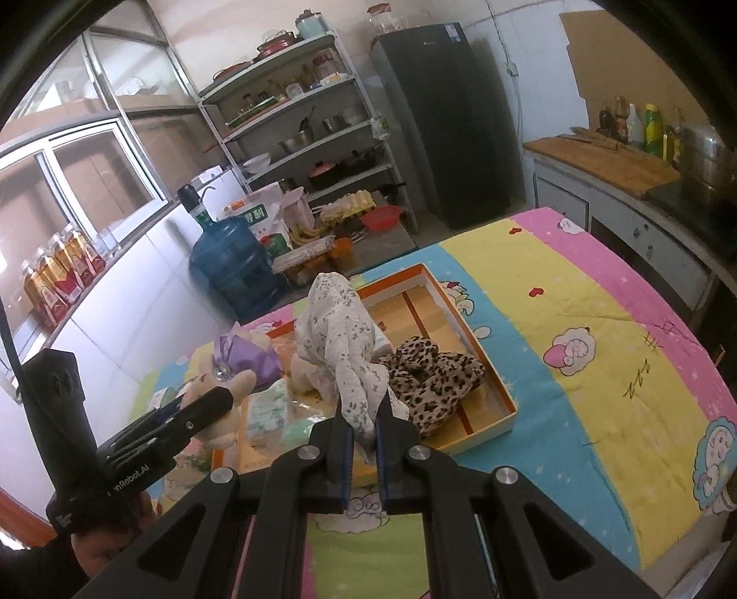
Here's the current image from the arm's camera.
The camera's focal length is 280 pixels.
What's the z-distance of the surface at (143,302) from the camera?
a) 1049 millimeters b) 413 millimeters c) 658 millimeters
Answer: c) 658 millimeters
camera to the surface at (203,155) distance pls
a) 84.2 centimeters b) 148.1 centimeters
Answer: b) 148.1 centimeters
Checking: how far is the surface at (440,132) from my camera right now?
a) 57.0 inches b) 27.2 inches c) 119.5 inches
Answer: a) 57.0 inches
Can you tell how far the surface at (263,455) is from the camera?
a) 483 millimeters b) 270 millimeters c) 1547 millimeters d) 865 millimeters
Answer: b) 270 millimeters
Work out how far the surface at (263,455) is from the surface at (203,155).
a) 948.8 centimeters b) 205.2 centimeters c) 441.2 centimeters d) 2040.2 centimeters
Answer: b) 205.2 centimeters
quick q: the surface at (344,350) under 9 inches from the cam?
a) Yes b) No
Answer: a) Yes
